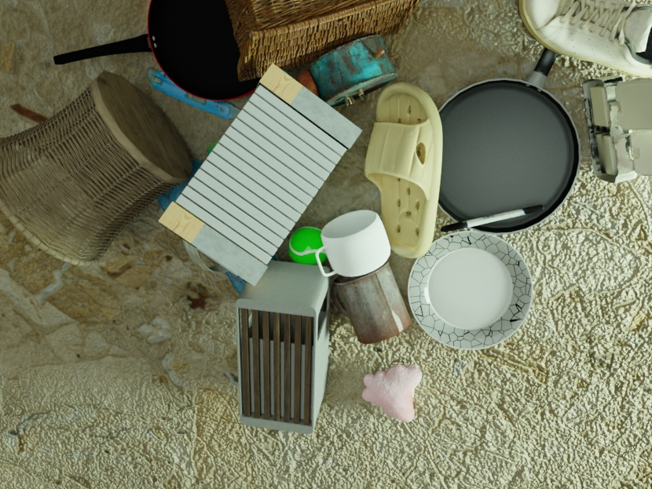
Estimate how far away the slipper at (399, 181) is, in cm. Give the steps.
Edges: (410, 83), (398, 255)
True size across the view ~ 25.0 cm
Size in pixels = sqrt((410 - 398)**2 + (255 - 83)**2) = 172 px
Focal length ~ 720 px
Distance = focal length * true size / size in pixels = 720 * 25.0 / 172 = 104.7 cm
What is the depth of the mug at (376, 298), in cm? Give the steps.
Edges: (340, 275), (367, 344)
True size across the view ~ 11.4 cm
Size in pixels = sqrt((367 - 340)**2 + (344 - 275)**2) = 74 px
Distance = focal length * true size / size in pixels = 720 * 11.4 / 74 = 110.9 cm
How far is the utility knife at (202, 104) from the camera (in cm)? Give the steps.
Edges: (147, 75), (236, 116)
True size across the view ~ 15.1 cm
Size in pixels = sqrt((236 - 147)**2 + (116 - 75)**2) = 98 px
Distance = focal length * true size / size in pixels = 720 * 15.1 / 98 = 110.9 cm
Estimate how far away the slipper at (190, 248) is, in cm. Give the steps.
Edges: (191, 160), (240, 293)
True size across the view ~ 22.2 cm
Size in pixels = sqrt((240 - 191)**2 + (293 - 160)**2) = 142 px
Distance = focal length * true size / size in pixels = 720 * 22.2 / 142 = 112.6 cm
